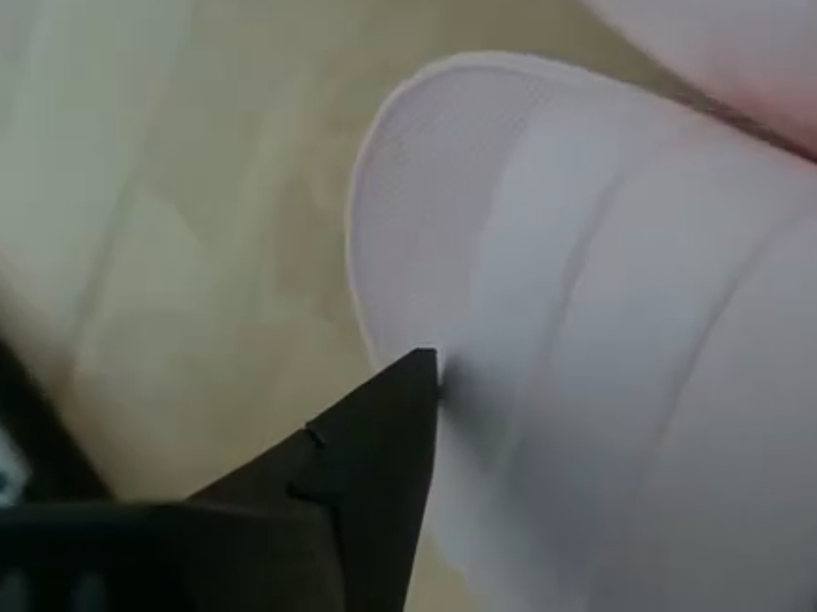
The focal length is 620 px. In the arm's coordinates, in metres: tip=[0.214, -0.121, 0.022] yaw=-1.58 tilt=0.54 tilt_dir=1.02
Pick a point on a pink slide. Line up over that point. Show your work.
Pink slide: pixel (743, 337)
Spot straight below the gripper: (557, 382)
Gap right in the image ~ 0.032 m
Gap up in the image ~ 0.013 m
Image right, in the arm's axes = (cos(yaw), sin(yaw)) = (cos(-1.58), sin(-1.58)) = (-0.009, -1.000)
Image up, in the arm's axes = (-sin(yaw), cos(yaw)) = (1.000, -0.009)
Move = gap right * image right + gap up * image up = 0.032 * (-0.009, -1.000) + 0.013 * (1.000, -0.009) = (0.013, -0.032) m
Target = tip + move = (0.214, -0.121) + (0.013, -0.032) = (0.227, -0.153) m
Length of the move = sqrt(0.013**2 + (-0.032)**2) = 0.035 m
Lined up to begin with (within 0.02 m)? 0.035 >= 0.02, so no
